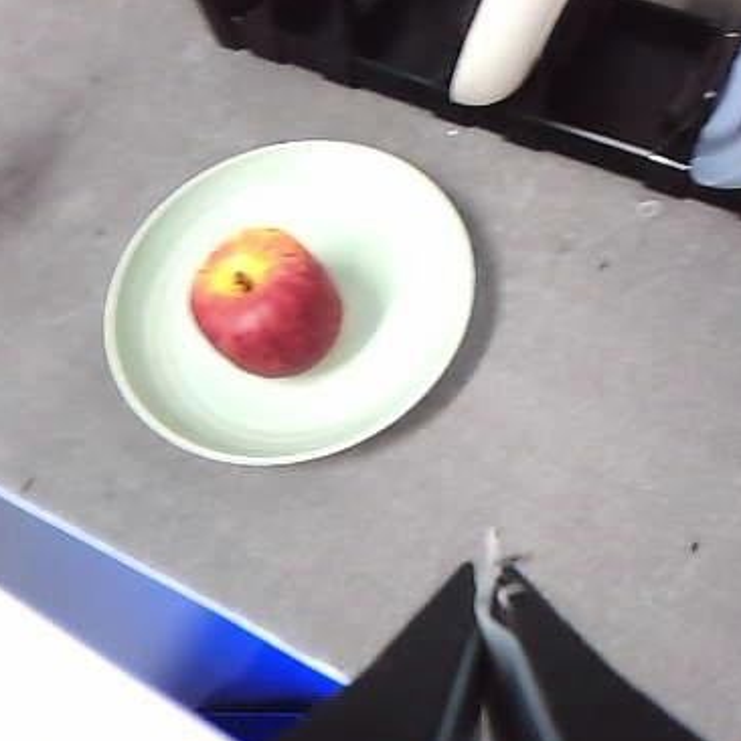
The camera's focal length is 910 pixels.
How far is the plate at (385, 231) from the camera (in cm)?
48.0
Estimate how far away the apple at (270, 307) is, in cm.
44.6
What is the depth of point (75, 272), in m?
0.537
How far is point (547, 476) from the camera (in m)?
0.462
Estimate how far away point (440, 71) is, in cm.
56.3
